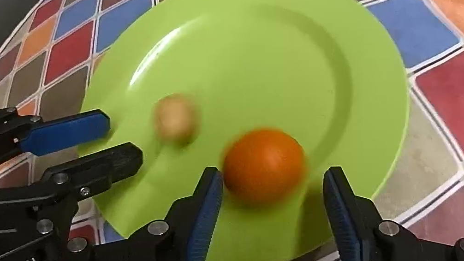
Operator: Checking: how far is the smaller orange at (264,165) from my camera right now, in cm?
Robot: 12.3 centimetres, roughly.
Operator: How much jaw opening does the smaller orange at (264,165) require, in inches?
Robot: Probably around 1.5 inches.
